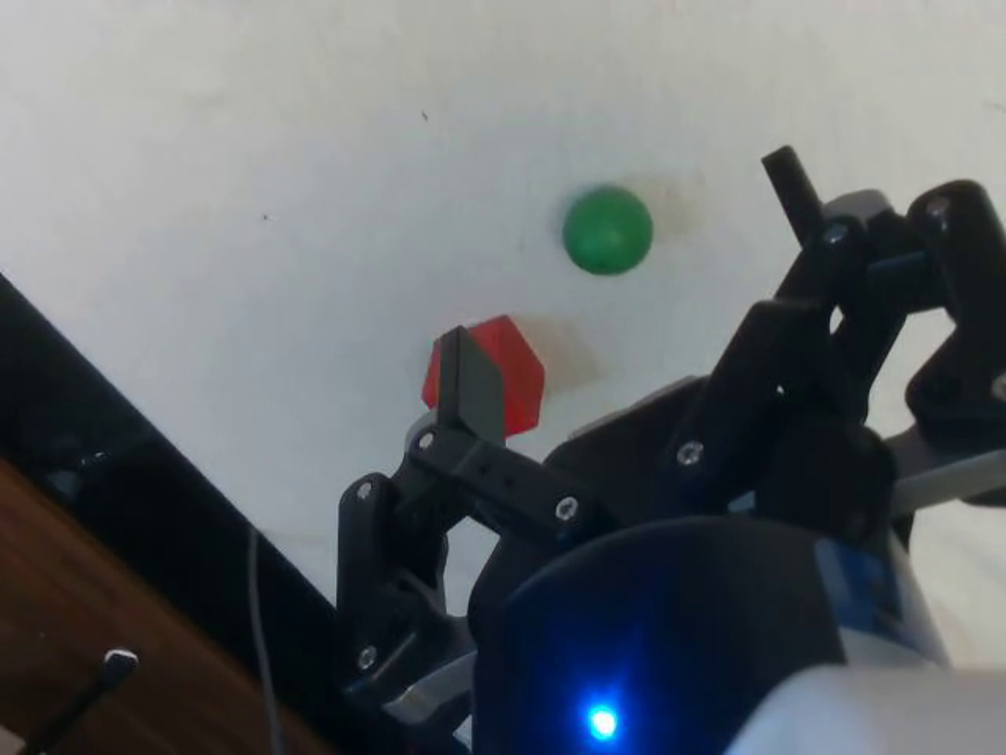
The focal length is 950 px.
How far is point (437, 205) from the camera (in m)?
0.50
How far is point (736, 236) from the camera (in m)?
0.49
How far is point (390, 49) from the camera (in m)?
0.44
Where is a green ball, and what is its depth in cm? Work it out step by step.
Position in the image: (609, 227)
Opposite edges: (568, 252), (648, 212)
Size in pixels = √((648 − 568)² + (252 − 212)²) = 89 px
Actual size ≈ 4.3 cm
Depth = focal length × actual size / size in pixels = 950 × 4.3 / 89 = 45.9 cm
